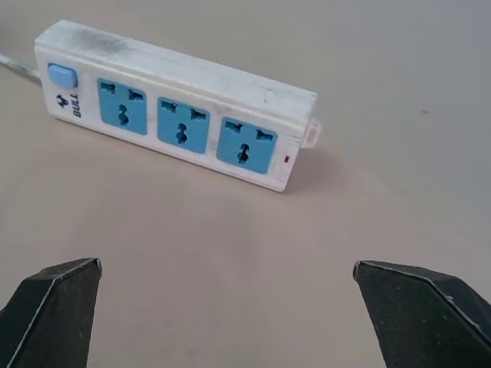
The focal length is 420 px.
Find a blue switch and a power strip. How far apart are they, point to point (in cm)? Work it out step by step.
Blue switch: at (63, 76), depth ≈ 25.3 cm
Power strip: at (239, 123), depth ≈ 23.8 cm
Difference in the image plane ≈ 11.0 cm
Depth difference = 25.3 − 23.8 = 1.5 cm
Total distance = √(difference in the image plane² + depth difference²) = √(11.0² + 1.5²) = 11.1 cm
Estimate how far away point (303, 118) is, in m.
0.23
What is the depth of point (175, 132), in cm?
25.7
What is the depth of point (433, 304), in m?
0.07
